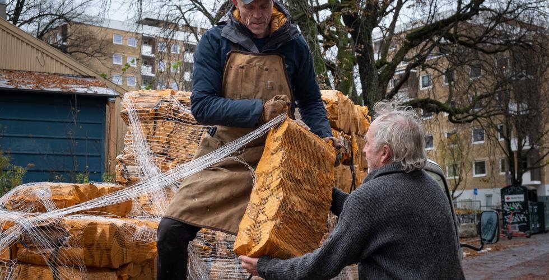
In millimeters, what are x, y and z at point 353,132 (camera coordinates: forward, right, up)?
(4359, 610, 58)

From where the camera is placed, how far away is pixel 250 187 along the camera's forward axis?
2.78 metres

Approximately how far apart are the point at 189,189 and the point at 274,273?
2.27 feet

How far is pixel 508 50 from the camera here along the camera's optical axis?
1474cm

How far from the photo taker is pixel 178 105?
415 centimetres

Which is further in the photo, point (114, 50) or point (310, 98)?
point (114, 50)

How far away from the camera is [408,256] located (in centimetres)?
218

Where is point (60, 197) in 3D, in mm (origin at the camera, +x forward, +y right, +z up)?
(3410, -1289, -349)

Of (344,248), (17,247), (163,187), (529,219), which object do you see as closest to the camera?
(344,248)

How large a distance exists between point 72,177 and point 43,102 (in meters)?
3.41

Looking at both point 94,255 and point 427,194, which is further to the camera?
point 94,255

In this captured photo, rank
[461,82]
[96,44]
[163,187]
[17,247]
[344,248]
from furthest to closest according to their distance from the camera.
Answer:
1. [96,44]
2. [461,82]
3. [163,187]
4. [17,247]
5. [344,248]

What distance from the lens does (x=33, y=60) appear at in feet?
45.1

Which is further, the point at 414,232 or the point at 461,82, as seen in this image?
the point at 461,82

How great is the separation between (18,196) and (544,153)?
1389 inches

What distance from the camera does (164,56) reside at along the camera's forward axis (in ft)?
40.6

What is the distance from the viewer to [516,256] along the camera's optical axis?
45.1 ft

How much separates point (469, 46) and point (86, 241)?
13.1 m

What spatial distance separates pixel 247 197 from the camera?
2.79 m

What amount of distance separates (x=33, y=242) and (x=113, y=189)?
1055 millimetres

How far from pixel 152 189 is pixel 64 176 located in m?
7.37

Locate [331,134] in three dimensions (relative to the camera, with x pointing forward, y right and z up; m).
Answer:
(3.09, 0.31, 0.03)

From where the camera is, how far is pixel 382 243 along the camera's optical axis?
7.15ft
